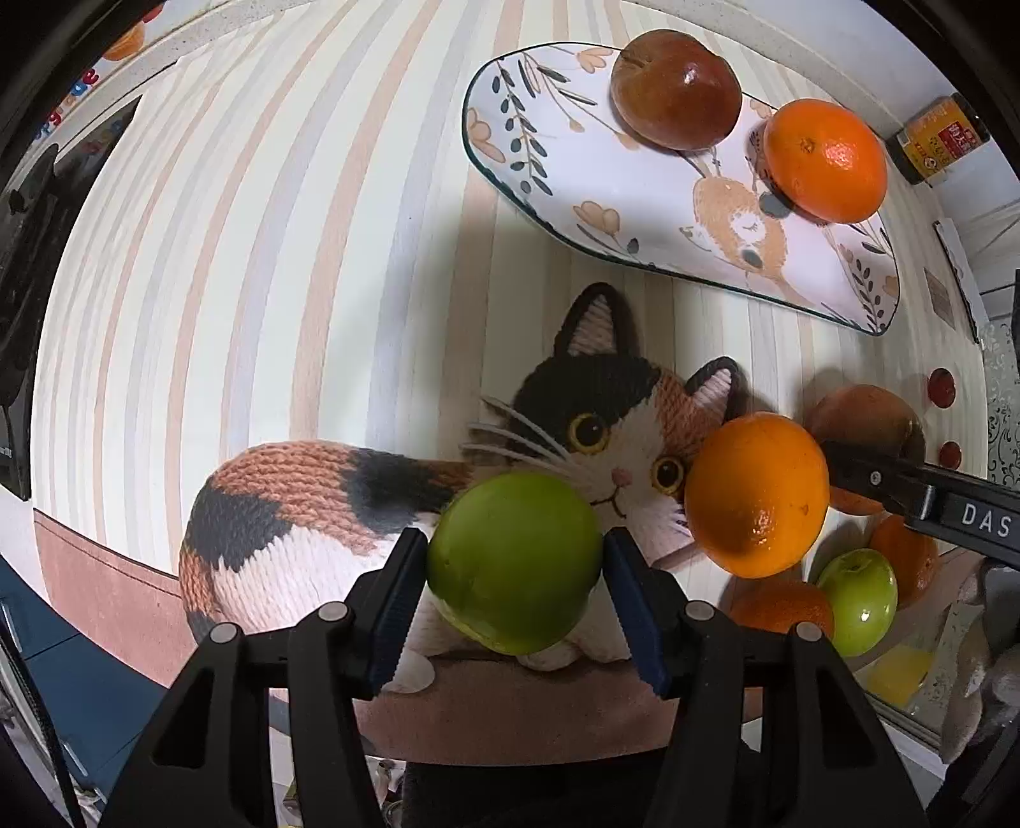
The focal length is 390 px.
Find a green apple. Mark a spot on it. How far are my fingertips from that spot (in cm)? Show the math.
Where the fingertips would meet: pixel (511, 534), depth ≈ 13.1 cm
Green apple: pixel (510, 573), depth ≈ 9.5 cm
Ahead = object depth - fingertip depth = 9.5 - 13.1 = -3.6 cm
Right of the fingertips ≈ 0.0 cm
Down from the fingertips ≈ 0.1 cm
Straight-line distance = √(ahead² + right² + down²) = √((-3.6)² + 0.0² + 0.1²) = 3.6 cm
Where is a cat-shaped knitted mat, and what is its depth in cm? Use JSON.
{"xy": [306, 509], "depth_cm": 14.3}
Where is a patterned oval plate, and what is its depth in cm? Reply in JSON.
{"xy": [574, 190], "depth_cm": 14.8}
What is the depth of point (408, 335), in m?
0.149
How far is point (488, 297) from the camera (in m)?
0.152
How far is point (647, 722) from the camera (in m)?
0.152
